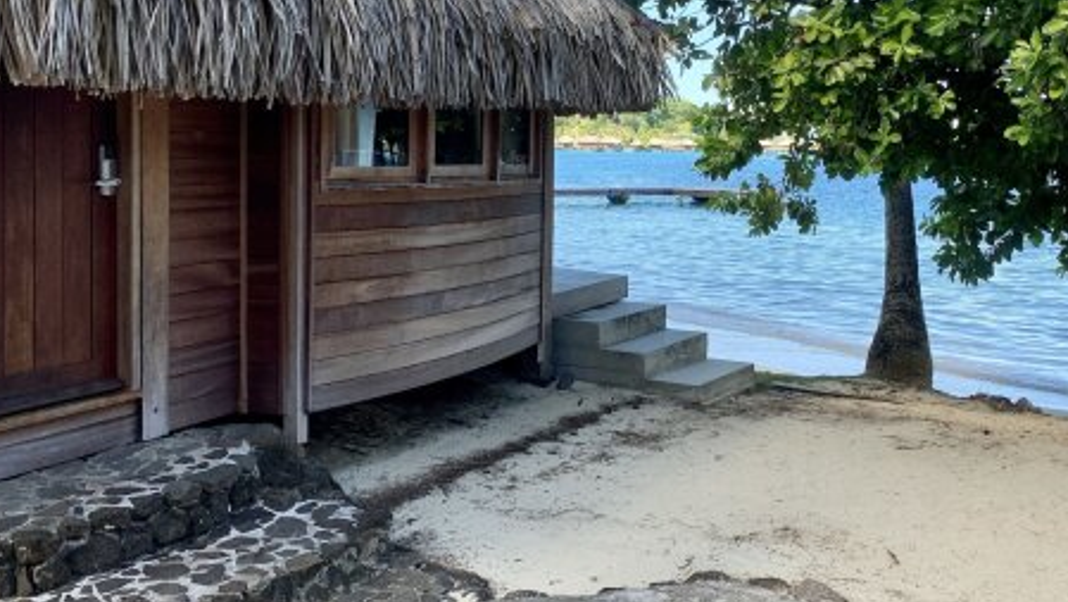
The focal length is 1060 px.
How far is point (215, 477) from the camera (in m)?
4.11
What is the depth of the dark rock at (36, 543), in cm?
344.5
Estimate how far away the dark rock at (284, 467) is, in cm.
445.7
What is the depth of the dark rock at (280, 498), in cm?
429.7
